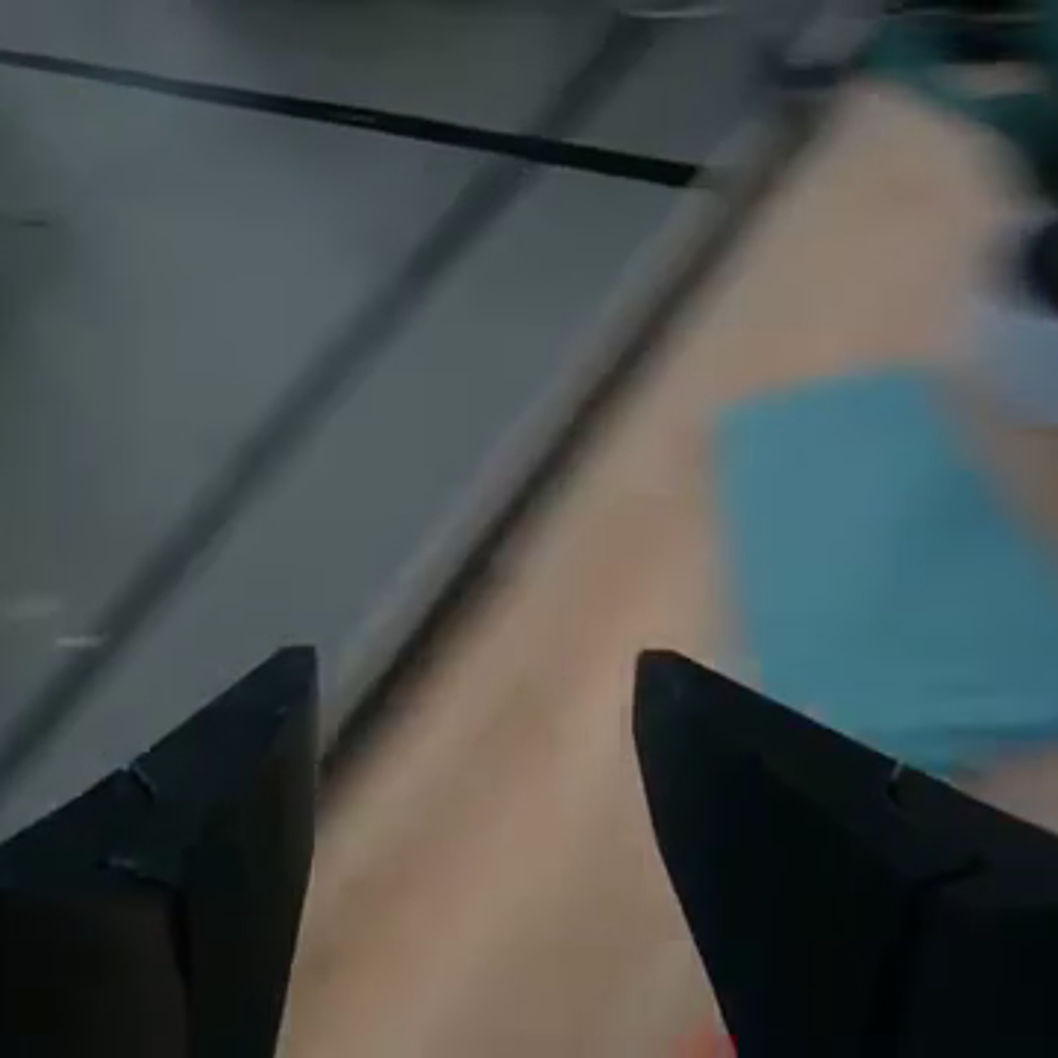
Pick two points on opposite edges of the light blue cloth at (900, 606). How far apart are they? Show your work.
Physical span ≈ 22.5 cm
Edge pixels: (750, 404), (1006, 748)
Apparent span = √((1006 − 750)² + (748 − 404)²) = 429 px
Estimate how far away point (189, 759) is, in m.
0.077
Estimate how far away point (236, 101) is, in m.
2.743
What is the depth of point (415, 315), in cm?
198.3
